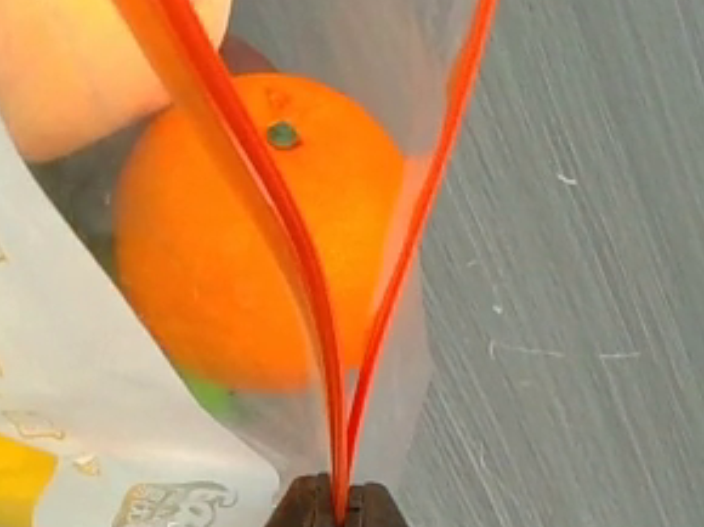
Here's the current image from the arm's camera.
Prompt: Tell me the distance between the point at (668,239) and the point at (299,3). Report lengths in mm. Roughly is fine. Answer in a sentence.
Response: It's about 222 millimetres.

Prompt: What's farther from the viewpoint: the point at (299,3) or the point at (668,239)? Answer in a sentence.
Response: It's the point at (668,239).

Prompt: In this picture, how far from the camera is the point at (571,282) (mm)? Roughly is fine. Tell me briefly.
Response: 459 millimetres.

